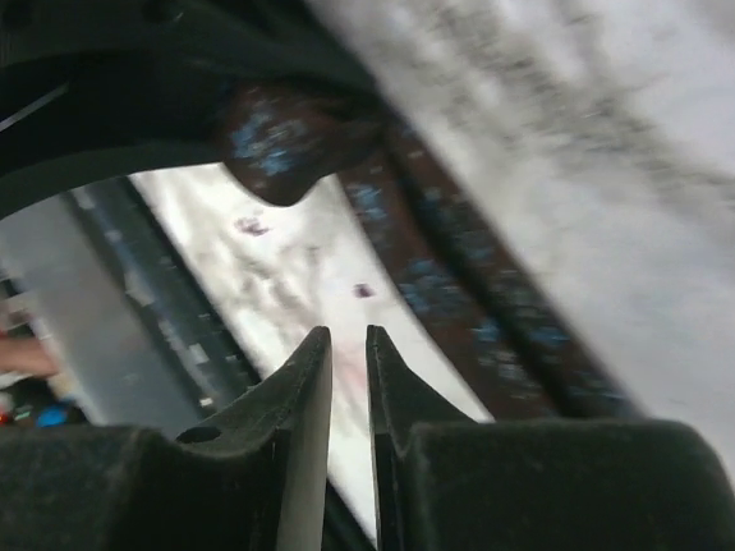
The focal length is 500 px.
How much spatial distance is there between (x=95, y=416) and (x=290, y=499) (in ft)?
2.740

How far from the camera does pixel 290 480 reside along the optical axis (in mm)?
73

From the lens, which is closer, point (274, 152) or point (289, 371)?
point (289, 371)

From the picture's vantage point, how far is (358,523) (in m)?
0.338

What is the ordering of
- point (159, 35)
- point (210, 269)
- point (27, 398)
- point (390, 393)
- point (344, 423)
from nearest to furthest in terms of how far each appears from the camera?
point (390, 393) < point (159, 35) < point (344, 423) < point (210, 269) < point (27, 398)

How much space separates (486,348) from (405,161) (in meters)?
0.074

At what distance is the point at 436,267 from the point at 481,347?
0.109ft

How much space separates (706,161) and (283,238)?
189mm

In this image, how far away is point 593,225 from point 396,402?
98mm

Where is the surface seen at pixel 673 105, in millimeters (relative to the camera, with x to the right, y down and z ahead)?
(78, -43, 126)

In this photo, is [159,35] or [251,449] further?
[159,35]

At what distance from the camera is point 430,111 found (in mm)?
174

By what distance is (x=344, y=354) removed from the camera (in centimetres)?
26.7

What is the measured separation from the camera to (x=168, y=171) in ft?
1.038

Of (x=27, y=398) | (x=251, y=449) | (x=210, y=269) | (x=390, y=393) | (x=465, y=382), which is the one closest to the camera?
(x=251, y=449)

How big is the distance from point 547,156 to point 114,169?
0.136 metres

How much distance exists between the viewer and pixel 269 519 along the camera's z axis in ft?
0.193

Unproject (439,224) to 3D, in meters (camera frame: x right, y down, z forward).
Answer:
(0.026, -0.019, 0.184)

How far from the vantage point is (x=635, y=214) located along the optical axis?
143 millimetres

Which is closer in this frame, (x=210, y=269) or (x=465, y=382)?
(x=465, y=382)

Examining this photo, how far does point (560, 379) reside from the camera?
17.3 centimetres

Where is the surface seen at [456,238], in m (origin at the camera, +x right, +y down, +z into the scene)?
(0.032, -0.013, 0.182)

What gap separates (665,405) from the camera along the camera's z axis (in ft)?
0.524
